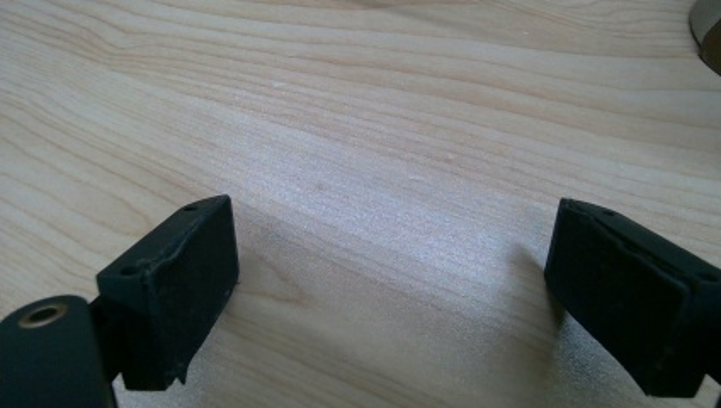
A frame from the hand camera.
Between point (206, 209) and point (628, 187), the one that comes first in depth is point (206, 209).
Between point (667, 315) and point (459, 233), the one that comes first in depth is point (667, 315).
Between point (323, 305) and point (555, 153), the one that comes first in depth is point (323, 305).
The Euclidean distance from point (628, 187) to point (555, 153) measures 23 mm.
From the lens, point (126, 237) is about 106 mm away.
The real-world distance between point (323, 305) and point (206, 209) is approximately 39 mm.
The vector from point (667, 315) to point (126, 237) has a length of 126 mm.
